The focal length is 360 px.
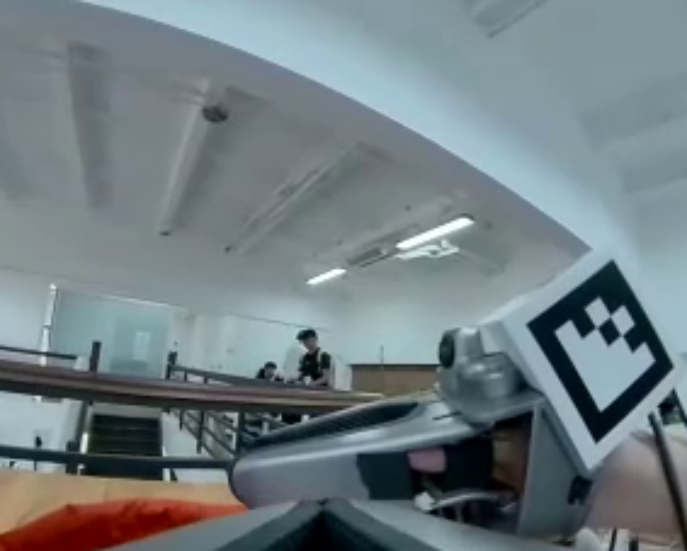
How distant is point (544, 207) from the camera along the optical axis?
7.186 ft

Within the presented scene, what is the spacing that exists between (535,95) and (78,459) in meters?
3.325

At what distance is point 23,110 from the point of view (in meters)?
2.889

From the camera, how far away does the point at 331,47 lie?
58.09 inches

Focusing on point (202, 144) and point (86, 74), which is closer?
point (86, 74)

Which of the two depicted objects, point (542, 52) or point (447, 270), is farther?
point (447, 270)

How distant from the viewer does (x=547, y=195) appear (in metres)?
2.257

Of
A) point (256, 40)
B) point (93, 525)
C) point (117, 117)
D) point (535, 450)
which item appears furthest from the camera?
point (117, 117)

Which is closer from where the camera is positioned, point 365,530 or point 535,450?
point 365,530

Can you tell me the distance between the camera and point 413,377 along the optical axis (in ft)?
15.772

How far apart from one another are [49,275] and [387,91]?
5317 mm

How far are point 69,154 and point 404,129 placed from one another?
4193 mm

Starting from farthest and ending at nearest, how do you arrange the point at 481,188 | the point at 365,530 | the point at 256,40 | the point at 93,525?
the point at 481,188 → the point at 256,40 → the point at 93,525 → the point at 365,530

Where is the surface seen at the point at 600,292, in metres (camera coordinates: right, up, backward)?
(0.100, -0.004, -0.128)

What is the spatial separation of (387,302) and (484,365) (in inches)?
219.07

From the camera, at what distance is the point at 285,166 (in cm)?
415.5

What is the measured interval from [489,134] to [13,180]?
18.595ft

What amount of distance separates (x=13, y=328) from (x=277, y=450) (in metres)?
6.098

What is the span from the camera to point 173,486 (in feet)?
2.306

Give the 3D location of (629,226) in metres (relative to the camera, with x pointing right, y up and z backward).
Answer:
(2.912, 0.569, -3.263)

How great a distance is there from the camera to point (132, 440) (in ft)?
14.051

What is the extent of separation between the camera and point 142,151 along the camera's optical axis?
12.703ft

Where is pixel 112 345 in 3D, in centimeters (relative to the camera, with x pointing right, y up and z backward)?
(-350.1, -99.9, -487.5)
